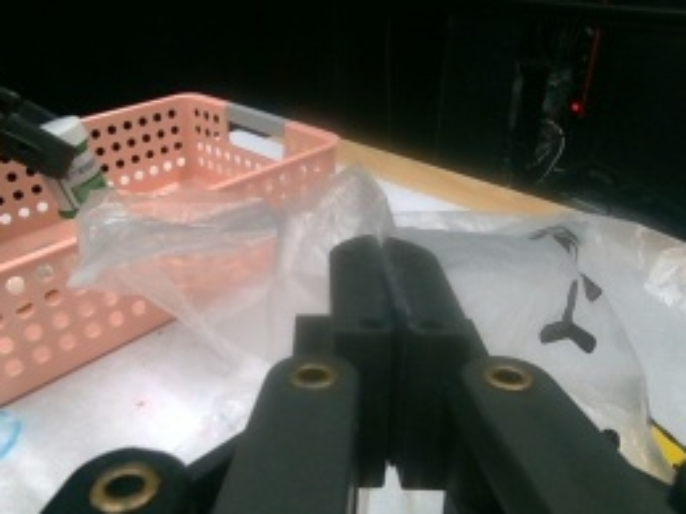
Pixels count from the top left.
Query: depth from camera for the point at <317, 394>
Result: Its depth is about 0.2 ft.
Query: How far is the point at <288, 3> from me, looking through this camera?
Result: It's about 4.2 ft away.
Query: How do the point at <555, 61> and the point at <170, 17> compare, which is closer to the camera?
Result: The point at <170, 17> is in front.
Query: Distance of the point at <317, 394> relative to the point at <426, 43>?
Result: 5.2 ft or so.
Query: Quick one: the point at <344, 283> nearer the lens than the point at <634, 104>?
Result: yes
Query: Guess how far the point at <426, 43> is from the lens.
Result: That's 5.0 ft.
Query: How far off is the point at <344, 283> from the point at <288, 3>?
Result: Approximately 4.4 ft.
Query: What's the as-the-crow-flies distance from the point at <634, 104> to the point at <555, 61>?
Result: Roughly 0.9 ft in a straight line.
